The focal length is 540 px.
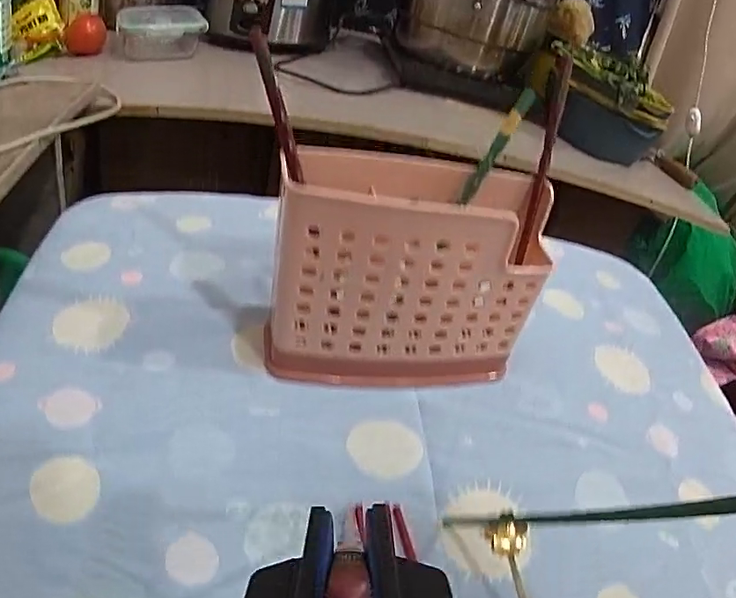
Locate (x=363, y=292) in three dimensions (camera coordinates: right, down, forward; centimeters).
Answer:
(-0.3, -0.4, 33.4)

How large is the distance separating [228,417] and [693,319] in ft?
3.54

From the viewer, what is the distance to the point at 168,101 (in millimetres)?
652

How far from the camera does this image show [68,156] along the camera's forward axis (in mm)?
718

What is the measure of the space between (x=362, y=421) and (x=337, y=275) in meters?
0.10

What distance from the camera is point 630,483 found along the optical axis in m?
0.36

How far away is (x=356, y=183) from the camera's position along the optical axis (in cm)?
35.1

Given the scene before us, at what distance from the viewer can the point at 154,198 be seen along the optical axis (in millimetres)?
532

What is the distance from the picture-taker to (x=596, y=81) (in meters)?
0.79

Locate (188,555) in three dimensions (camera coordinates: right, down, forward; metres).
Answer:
(-0.097, 0.136, 0.257)

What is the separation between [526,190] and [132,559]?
35.0 cm

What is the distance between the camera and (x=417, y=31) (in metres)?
0.88

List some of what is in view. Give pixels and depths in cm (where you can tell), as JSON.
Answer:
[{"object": "gold spoon", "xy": [515, 550], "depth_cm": 29.9}, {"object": "pink holder", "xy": [401, 294], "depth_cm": 33.8}, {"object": "blue dotted tablecloth", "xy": [136, 426], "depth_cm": 31.4}, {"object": "dark red chopstick", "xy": [349, 585]}, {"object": "green chopstick", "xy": [612, 512]}]

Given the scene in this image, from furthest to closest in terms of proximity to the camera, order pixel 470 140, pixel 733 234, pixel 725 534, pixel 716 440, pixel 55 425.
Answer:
pixel 733 234 > pixel 470 140 > pixel 716 440 > pixel 725 534 > pixel 55 425

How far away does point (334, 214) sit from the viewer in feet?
0.97

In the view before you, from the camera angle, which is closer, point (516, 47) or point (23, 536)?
point (23, 536)

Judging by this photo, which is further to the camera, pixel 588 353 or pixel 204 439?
pixel 588 353

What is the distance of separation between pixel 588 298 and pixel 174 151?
0.64 m
